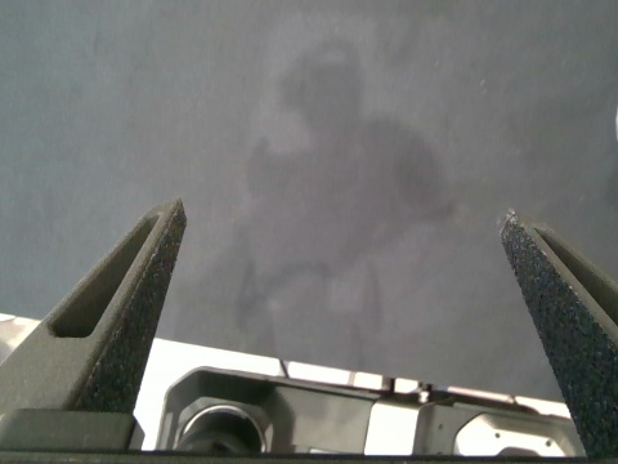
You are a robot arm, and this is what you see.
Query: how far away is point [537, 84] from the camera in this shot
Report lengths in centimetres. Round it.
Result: 30
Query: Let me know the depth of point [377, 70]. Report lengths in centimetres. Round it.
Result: 30
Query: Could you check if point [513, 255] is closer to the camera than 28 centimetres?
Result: yes
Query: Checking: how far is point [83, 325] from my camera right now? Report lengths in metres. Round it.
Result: 0.08
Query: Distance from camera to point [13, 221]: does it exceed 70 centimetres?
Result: no
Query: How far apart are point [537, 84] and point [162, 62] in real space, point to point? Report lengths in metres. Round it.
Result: 0.28
